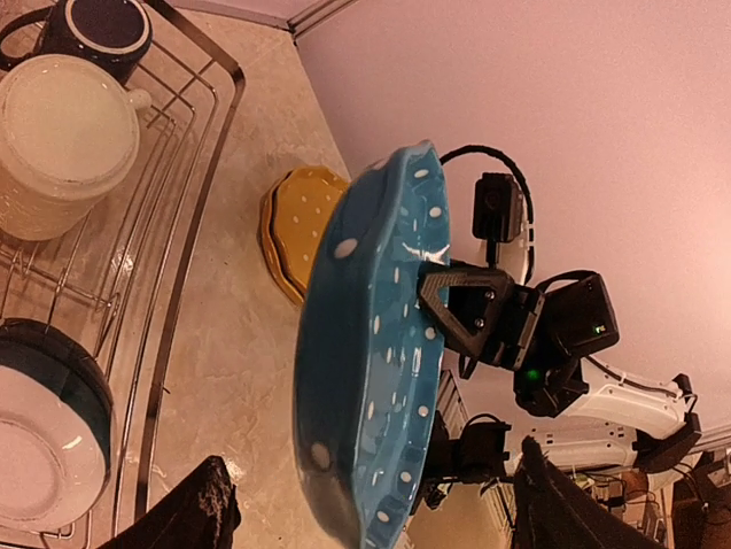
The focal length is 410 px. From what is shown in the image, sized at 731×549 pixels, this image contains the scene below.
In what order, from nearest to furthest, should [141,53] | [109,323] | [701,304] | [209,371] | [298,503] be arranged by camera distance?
[141,53], [109,323], [209,371], [298,503], [701,304]

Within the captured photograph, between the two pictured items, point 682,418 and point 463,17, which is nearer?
point 682,418

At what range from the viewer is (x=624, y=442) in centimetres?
46.1

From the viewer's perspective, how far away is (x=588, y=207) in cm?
56.8

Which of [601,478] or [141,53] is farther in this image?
[601,478]

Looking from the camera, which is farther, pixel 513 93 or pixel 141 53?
pixel 513 93

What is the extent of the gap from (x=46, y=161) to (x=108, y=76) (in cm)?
7.9

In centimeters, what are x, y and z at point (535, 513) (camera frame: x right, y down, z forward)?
(3.9, 5.6, 7.7)

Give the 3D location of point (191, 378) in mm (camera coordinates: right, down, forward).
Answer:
(-154, 92, 329)

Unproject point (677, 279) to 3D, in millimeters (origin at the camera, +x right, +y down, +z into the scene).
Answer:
(511, 8, 527)

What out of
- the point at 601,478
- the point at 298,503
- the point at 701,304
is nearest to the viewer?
the point at 298,503

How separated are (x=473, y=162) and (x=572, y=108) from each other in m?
0.186

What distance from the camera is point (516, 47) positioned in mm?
536

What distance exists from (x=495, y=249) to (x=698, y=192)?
0.462 m

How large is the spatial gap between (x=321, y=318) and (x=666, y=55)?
2.173 ft

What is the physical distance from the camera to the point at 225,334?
375mm

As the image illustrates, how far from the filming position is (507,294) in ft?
0.910

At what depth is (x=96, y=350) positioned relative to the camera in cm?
26.1

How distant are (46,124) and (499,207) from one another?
1.013 feet

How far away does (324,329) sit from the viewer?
10.9 cm

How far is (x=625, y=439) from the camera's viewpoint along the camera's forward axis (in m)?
0.461

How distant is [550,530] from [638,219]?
24.45 inches

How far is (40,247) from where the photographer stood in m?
0.237
